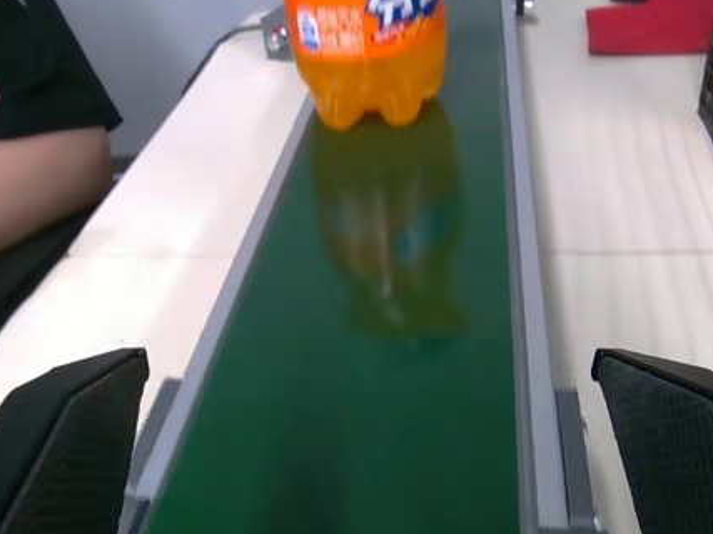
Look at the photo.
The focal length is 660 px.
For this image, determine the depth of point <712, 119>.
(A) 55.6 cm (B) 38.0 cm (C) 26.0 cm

B

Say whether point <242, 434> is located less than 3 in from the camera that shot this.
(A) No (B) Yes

A

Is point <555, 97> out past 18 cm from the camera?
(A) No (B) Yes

B

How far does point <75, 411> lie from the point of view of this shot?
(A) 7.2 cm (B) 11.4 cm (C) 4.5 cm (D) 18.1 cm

A

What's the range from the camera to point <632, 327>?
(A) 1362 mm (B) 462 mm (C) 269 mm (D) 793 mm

C

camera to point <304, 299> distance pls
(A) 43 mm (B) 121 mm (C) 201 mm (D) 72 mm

C

